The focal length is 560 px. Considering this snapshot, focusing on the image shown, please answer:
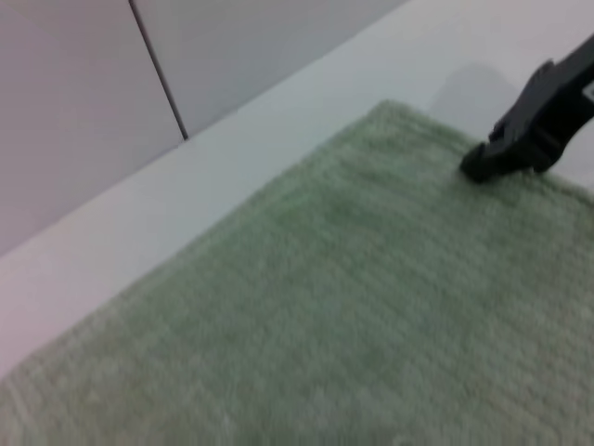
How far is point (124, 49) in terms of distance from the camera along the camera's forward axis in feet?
1.309

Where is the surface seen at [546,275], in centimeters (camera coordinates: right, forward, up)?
(15.0, 33.5, -2.9)

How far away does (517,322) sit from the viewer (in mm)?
319

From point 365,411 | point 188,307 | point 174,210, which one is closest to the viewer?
point 365,411

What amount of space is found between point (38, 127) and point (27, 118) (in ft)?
0.034

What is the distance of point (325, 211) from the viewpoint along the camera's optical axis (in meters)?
0.391

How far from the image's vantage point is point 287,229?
385 millimetres

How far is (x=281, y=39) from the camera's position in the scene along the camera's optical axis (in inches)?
18.91

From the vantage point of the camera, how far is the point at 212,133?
476 millimetres

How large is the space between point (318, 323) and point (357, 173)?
127 millimetres

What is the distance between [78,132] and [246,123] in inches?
5.30

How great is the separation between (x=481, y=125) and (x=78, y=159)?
0.987ft

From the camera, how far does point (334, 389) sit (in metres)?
0.308

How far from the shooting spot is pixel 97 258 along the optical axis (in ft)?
1.313

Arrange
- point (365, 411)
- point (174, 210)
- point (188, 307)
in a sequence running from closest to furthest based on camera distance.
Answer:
point (365, 411) → point (188, 307) → point (174, 210)

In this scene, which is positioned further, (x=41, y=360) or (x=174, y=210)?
(x=174, y=210)

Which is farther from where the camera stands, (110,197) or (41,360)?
(110,197)

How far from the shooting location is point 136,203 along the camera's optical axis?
0.432 meters

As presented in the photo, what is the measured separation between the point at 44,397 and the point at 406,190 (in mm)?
261

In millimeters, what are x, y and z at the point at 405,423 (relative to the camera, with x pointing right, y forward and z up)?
(59, 293, -102)

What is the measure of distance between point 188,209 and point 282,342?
0.140m

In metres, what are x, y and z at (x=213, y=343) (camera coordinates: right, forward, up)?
(-0.046, 0.333, -0.069)
